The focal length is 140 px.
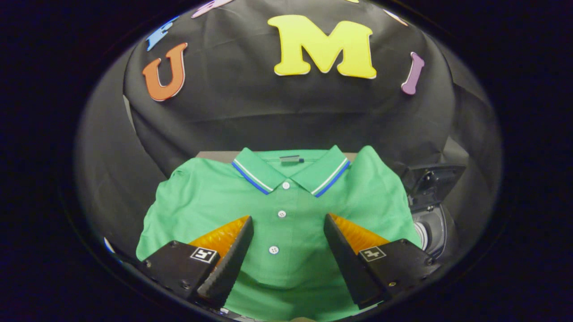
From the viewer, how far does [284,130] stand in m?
0.576

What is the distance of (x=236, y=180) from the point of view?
0.180 meters

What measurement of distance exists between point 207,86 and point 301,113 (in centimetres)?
38.9

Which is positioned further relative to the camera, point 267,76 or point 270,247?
point 267,76

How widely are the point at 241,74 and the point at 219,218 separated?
49.6cm

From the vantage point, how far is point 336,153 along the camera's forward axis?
20.4 centimetres

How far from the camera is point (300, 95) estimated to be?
0.459m

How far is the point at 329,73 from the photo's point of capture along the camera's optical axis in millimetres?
390

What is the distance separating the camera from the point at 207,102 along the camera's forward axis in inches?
17.59

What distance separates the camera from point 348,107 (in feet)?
1.628

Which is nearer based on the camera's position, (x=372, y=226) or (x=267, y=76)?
(x=372, y=226)

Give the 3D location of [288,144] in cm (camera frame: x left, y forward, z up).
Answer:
(0.9, 63.2, 9.3)

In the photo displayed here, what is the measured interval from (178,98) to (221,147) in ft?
1.152

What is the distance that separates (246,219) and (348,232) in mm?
94

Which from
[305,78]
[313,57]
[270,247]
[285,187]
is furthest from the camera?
[305,78]

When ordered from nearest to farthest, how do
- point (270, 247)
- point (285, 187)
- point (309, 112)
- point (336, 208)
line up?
point (270, 247)
point (336, 208)
point (285, 187)
point (309, 112)

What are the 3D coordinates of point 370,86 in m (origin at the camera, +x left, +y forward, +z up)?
(-0.314, 0.418, 0.344)

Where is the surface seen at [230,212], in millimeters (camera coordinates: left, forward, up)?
(69, 146, -65)

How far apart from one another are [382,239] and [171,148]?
0.905 m

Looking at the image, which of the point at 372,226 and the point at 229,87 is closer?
the point at 372,226

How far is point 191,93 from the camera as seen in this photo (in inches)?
15.74

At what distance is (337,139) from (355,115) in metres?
0.155

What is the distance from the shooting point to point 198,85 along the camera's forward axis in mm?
383
